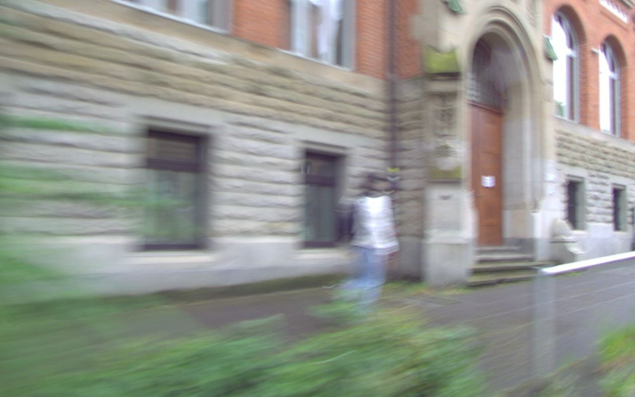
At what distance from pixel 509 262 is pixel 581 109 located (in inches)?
247

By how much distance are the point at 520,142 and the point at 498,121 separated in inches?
27.6

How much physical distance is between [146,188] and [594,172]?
38.9 feet

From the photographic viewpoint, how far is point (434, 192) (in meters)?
8.50

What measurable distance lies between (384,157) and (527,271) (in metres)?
3.56

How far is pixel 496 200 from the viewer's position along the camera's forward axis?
1135 cm

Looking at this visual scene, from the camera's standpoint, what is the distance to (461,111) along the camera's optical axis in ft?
30.4

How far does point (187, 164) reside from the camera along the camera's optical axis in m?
7.21

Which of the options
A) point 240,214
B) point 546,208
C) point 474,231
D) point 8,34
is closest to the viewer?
point 8,34

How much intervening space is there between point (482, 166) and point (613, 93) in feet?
24.6

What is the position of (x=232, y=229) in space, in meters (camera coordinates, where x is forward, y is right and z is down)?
(7.29, -1.27, 0.44)

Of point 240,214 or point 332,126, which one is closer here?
point 240,214

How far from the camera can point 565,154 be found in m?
12.4

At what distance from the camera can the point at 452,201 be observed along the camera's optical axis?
8.48 meters

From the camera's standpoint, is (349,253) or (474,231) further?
(474,231)

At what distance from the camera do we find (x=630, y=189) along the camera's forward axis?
15240mm

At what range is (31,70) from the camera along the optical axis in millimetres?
5603

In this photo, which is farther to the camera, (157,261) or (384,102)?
(384,102)

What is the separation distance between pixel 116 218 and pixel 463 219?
19.5ft

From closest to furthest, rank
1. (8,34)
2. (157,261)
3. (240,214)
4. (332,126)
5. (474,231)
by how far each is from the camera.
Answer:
(8,34) < (157,261) < (240,214) < (332,126) < (474,231)

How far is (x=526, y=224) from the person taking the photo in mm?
11301

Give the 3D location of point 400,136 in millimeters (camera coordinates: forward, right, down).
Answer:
(9573, 1599, -1139)

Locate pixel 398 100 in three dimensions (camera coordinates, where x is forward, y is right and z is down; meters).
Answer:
(9.63, 1.56, -1.83)
